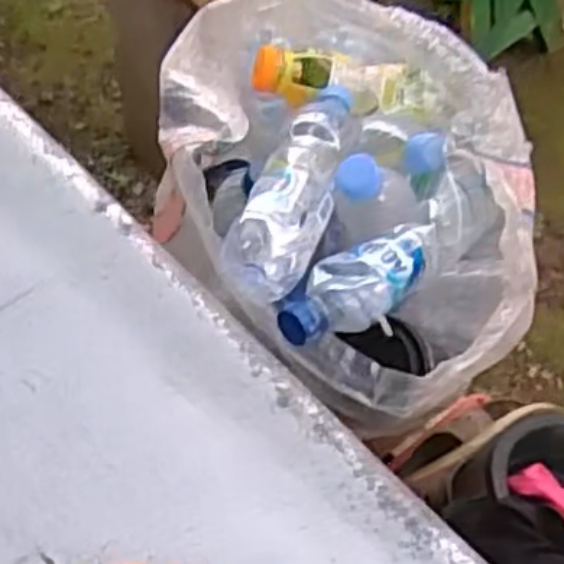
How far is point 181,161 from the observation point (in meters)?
0.747

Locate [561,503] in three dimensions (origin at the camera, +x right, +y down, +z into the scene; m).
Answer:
(0.232, 0.185, 0.769)

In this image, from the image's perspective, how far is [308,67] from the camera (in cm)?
84.8

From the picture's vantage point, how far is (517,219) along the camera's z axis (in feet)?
2.374

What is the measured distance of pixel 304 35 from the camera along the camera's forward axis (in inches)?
34.89

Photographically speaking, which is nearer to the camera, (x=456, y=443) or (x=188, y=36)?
(x=188, y=36)

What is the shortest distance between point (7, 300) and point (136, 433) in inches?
5.03

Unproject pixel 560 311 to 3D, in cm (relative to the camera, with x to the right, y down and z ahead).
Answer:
(51.5, 5.7, 174.2)

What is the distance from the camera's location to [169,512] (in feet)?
1.684

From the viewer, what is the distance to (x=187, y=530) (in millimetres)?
508

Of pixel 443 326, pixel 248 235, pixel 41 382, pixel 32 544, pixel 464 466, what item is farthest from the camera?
pixel 464 466

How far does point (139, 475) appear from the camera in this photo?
1.729ft

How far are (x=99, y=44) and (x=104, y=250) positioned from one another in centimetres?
155.5

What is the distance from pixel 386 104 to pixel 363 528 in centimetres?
47.0

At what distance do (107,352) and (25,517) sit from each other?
114 mm

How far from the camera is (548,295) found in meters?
1.751

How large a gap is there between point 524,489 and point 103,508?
42.9 cm

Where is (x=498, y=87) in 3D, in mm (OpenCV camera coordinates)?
(177, -159, 783)

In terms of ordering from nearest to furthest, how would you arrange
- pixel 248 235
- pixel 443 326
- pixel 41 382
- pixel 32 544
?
pixel 32 544
pixel 41 382
pixel 248 235
pixel 443 326

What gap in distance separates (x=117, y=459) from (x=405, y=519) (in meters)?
0.170

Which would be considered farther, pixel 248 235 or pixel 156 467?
pixel 248 235

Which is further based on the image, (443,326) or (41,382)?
(443,326)

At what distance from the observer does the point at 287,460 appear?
20.91 inches
